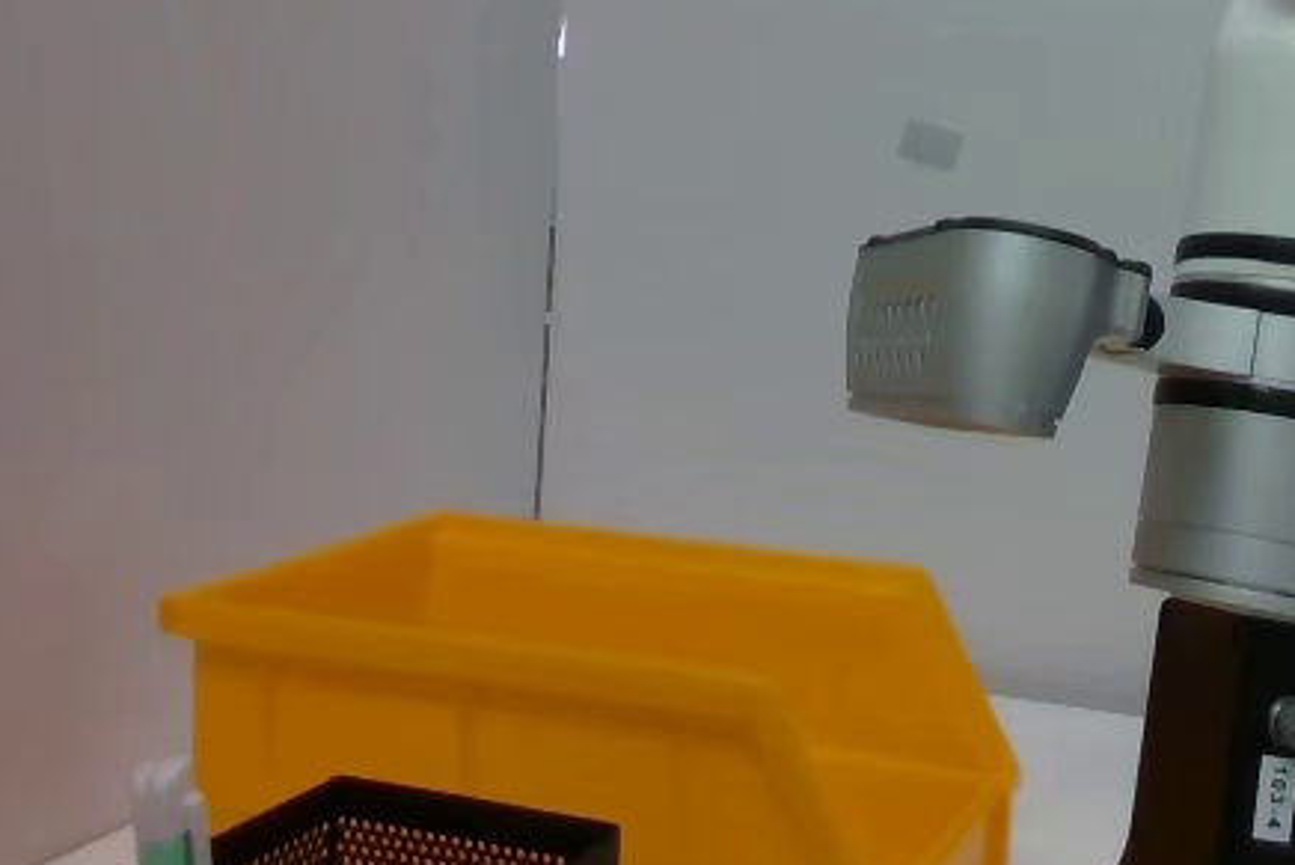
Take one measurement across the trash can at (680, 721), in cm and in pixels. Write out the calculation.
True size ≈ 24.3 cm
Edges: (196, 666), (1013, 760)
Size in pixels = √((1013 − 196)² + (760 − 666)²) = 822 px
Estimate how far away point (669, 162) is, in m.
0.924
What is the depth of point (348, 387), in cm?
77.5
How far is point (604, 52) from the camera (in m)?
0.931
